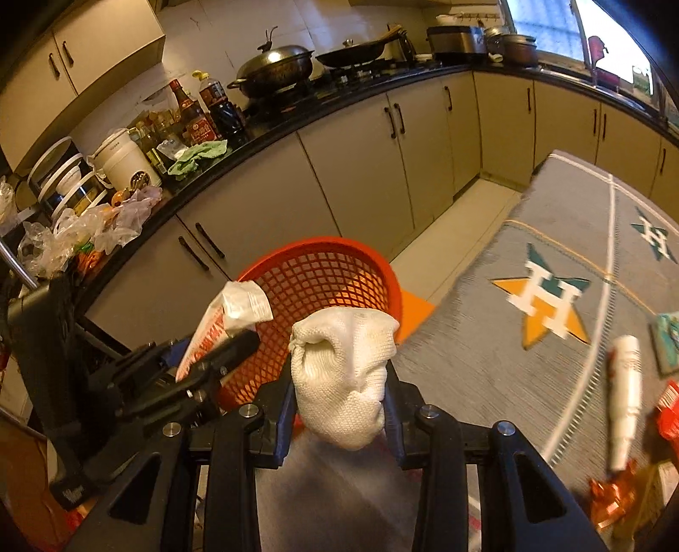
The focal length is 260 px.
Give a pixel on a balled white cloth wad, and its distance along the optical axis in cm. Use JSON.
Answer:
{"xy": [344, 382], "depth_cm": 8.7}

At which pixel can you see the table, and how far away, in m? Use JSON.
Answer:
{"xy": [488, 340], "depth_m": 0.165}

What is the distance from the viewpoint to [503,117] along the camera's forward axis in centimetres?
93.8

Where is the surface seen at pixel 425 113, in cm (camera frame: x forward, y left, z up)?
(84.3, -37.6, 74.5)

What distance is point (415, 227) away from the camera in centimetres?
119.0

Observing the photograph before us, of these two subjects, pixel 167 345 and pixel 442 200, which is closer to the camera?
pixel 167 345

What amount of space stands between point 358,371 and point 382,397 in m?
0.013

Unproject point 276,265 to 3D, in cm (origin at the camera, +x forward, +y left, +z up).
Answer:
(30.8, 7.1, 3.3)

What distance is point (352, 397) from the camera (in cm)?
8.7

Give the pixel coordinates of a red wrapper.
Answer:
(671, 412)

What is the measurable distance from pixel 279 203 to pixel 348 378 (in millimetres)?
696

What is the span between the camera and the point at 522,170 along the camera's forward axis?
108.9 centimetres

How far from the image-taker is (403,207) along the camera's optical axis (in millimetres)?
1059

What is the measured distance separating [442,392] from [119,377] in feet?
0.729

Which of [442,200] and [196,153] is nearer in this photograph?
[196,153]

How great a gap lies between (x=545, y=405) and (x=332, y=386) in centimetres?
15.6

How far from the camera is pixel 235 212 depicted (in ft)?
2.067

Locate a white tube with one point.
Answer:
(624, 399)

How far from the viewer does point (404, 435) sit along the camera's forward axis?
0.226ft

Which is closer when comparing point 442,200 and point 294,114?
point 294,114

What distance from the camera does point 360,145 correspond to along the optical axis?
757 millimetres
